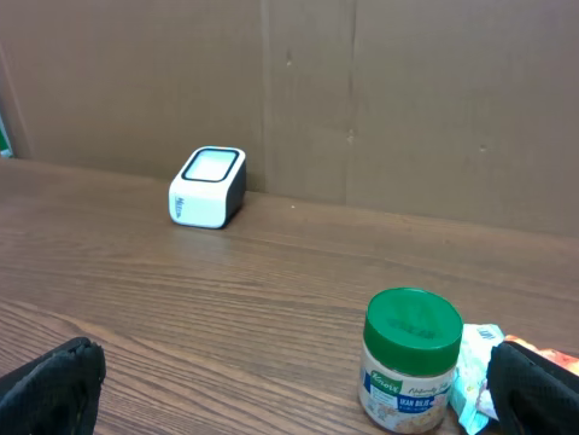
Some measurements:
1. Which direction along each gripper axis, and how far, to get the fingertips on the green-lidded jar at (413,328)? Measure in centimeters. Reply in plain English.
The hand-frame displacement from the fingertips to the green-lidded jar at (413,328) is 7.1 centimeters to the right, 10.3 centimeters down and 13.3 centimeters forward.
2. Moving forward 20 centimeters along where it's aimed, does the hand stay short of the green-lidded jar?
no
